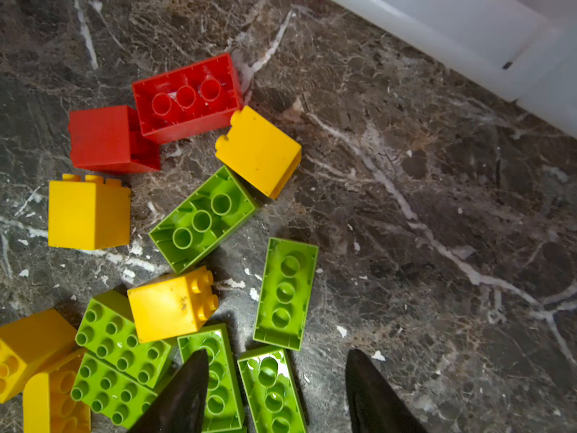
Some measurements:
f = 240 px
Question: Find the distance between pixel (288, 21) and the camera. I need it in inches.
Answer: around 6.4 inches

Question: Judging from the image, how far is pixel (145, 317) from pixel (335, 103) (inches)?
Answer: around 6.8 inches

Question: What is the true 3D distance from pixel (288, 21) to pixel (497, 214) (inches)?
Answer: around 6.9 inches

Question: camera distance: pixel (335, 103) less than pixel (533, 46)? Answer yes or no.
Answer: no

